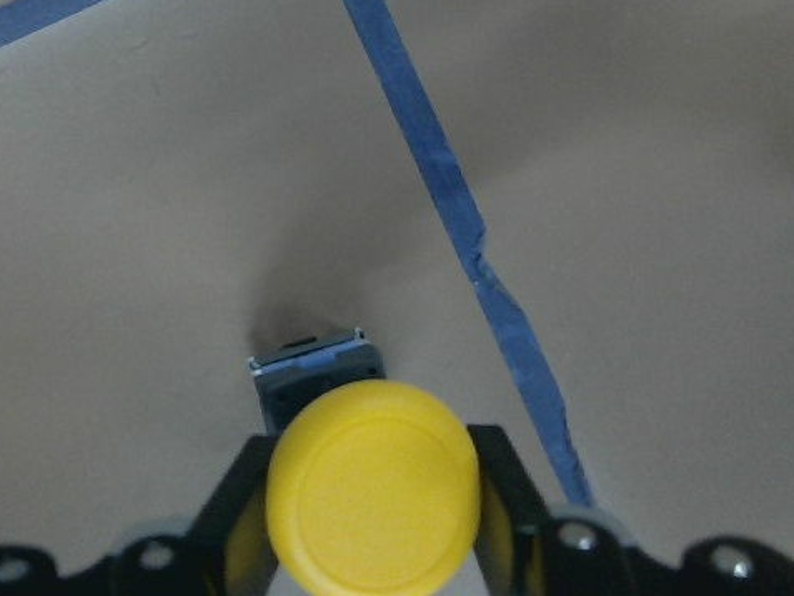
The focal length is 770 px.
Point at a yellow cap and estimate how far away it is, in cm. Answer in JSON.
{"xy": [372, 478], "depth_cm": 14.1}
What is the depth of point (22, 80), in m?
0.21
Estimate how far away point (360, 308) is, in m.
0.21
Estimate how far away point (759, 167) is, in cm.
20.5
